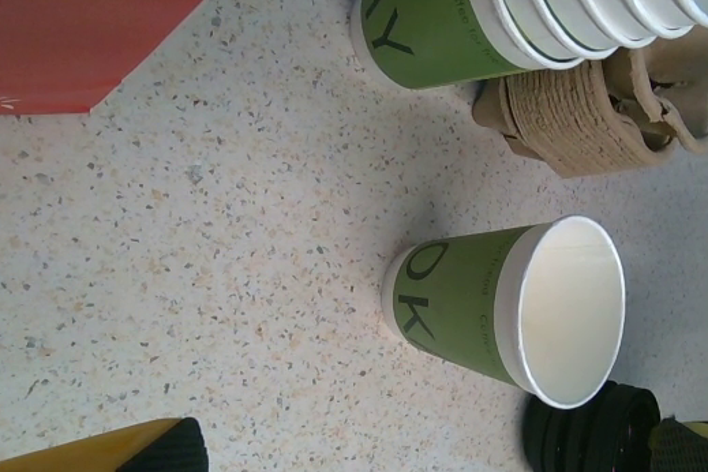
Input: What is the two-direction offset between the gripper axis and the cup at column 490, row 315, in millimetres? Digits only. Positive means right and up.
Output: 26, -55
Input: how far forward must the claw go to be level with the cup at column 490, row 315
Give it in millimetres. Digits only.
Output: 125
